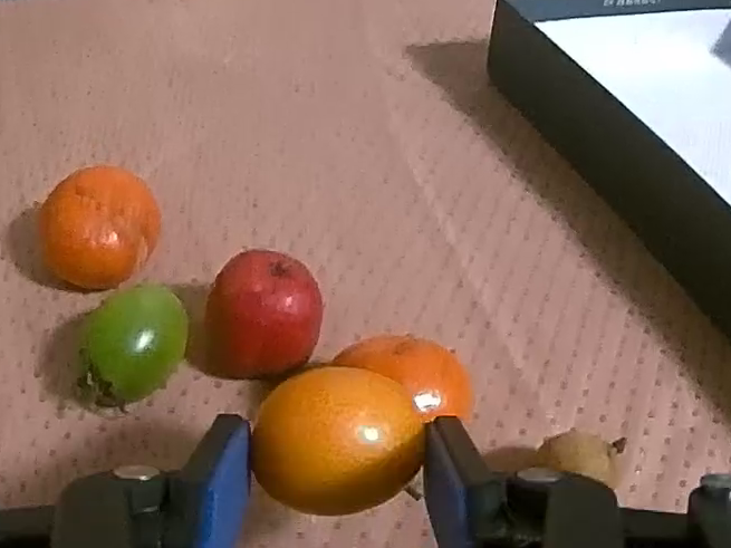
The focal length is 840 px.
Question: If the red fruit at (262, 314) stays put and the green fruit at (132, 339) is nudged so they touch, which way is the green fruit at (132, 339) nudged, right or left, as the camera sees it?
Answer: right

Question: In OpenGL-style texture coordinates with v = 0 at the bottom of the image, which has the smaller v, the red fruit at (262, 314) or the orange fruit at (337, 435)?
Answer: the orange fruit

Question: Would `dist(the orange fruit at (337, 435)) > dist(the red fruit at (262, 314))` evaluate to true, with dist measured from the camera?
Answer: no

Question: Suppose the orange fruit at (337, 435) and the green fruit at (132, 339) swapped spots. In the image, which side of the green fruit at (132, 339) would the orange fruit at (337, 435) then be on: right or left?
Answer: left

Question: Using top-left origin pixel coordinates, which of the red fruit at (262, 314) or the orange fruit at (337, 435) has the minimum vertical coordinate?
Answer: the red fruit

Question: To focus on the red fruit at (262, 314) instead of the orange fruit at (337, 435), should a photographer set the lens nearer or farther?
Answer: farther

